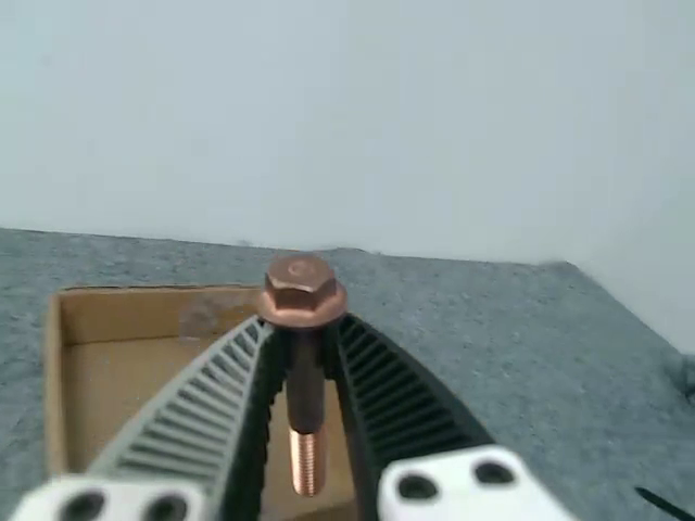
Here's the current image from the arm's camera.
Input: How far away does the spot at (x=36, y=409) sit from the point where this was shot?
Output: Close to 27.3 centimetres.
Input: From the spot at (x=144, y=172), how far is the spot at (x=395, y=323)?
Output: Around 25.5 centimetres, point to point.
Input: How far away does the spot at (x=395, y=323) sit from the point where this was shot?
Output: Depth: 45.1 centimetres.
